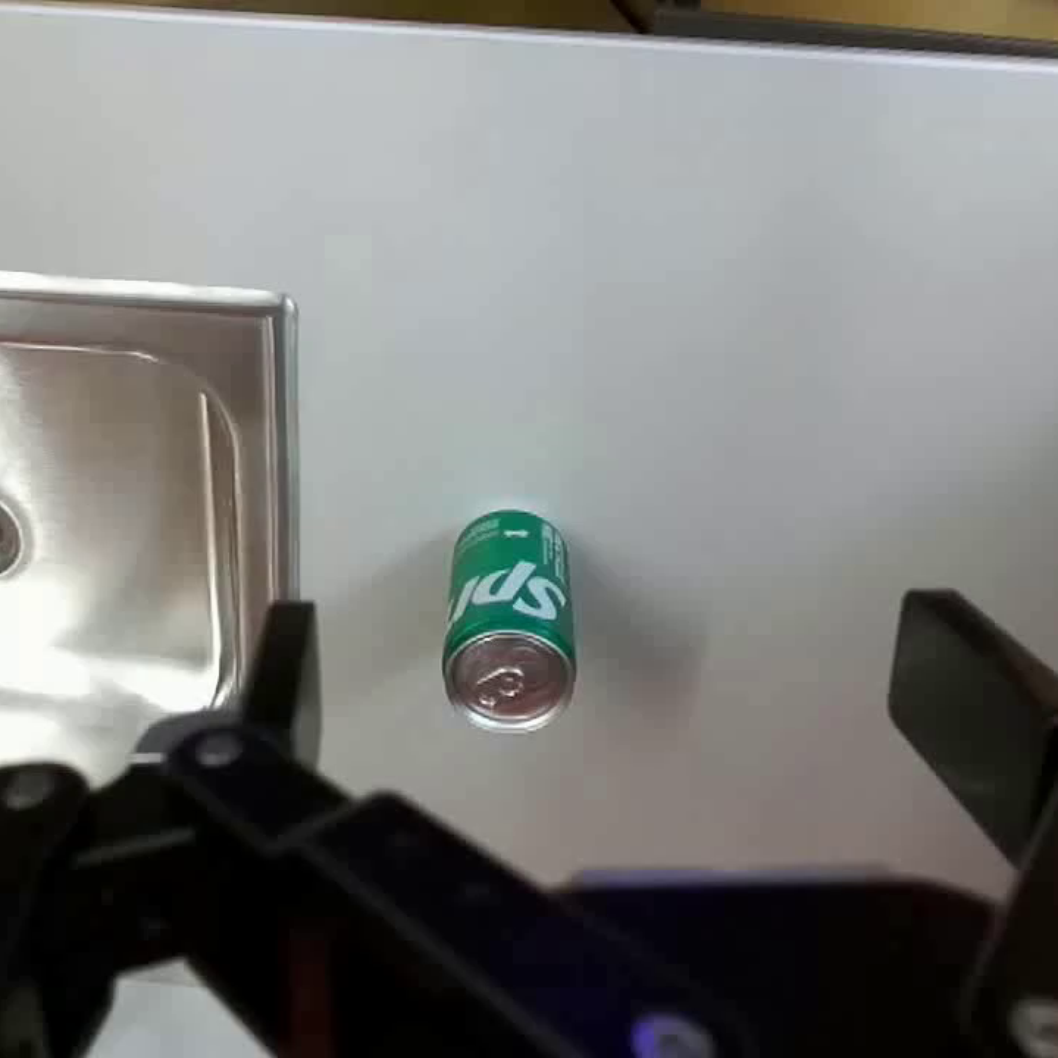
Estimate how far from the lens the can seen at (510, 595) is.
18.8 inches

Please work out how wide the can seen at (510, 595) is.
2.3 inches

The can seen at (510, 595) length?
4.2 inches

